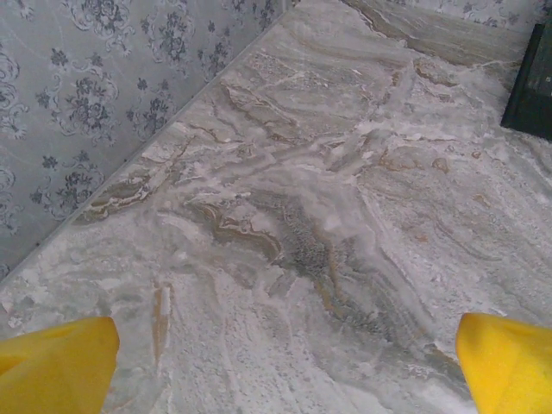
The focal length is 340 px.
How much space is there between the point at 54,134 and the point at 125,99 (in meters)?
0.07

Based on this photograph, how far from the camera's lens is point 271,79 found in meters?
0.35

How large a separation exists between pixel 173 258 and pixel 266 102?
0.18m

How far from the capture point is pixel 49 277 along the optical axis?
247mm

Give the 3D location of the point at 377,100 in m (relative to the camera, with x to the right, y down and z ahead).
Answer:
(0.095, -0.104, 0.329)

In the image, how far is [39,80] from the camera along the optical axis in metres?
0.25

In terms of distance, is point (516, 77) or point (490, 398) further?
point (516, 77)

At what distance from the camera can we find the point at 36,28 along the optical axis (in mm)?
238

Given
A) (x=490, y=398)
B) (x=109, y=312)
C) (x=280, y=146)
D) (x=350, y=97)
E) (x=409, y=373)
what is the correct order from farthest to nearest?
(x=350, y=97), (x=280, y=146), (x=109, y=312), (x=409, y=373), (x=490, y=398)

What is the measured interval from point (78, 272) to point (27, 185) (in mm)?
89

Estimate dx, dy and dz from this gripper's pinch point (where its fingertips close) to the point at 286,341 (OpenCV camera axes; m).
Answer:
(0.003, 0.050, 0.123)

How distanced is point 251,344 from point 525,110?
0.950ft

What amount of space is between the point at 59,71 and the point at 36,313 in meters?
0.18

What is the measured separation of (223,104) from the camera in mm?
335

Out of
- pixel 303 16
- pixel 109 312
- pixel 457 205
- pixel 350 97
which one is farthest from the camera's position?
pixel 303 16

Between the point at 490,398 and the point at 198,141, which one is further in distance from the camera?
the point at 198,141

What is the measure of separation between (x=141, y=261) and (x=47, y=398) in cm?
19.1

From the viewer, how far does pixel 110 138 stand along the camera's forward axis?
327 mm

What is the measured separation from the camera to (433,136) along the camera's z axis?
30.1 cm

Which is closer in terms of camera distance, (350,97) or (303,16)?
(350,97)

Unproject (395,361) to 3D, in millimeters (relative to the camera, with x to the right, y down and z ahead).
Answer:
(71, 95, 206)

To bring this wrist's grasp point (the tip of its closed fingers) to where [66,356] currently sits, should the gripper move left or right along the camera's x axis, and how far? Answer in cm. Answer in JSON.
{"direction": "left", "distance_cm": 4.8}

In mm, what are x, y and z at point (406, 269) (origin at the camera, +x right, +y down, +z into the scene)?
(89, 44, 237)

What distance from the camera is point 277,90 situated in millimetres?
344

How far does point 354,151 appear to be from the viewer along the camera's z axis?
29.7cm

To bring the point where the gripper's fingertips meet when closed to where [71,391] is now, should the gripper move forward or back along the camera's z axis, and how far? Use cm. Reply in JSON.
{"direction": "back", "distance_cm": 1.8}

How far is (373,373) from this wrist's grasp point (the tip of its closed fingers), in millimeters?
140
